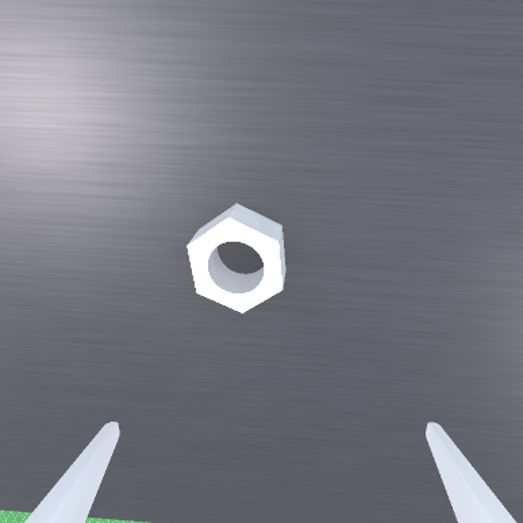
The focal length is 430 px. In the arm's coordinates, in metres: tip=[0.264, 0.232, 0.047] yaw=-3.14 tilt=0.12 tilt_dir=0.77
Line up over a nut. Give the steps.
Nut: at (227, 280)
Spot straight below the gripper: (296, 248)
Error right in the image ≈ -0.030 m
Error up in the image ≈ -0.013 m
Image right, in the arm's axes = (cos(yaw), sin(yaw)) = (cos(-3.14), sin(-3.14)) = (-1.000, -0.002)
Image up, in the arm's axes = (-sin(yaw), cos(yaw)) = (0.002, -1.000)
Move = error right × image right + error up × image up = -0.030 × (-1.000, -0.002) + (-0.013) × (0.002, -1.000) = (0.030, 0.013) m
Target = tip + move = (0.264, 0.232) + (0.030, 0.013) = (0.294, 0.245) m
Length of the move = √(0.030² + 0.013²) = 0.033 m
Lined up to begin with (within 0.02 m)? 0.033 ≥ 0.02, so no
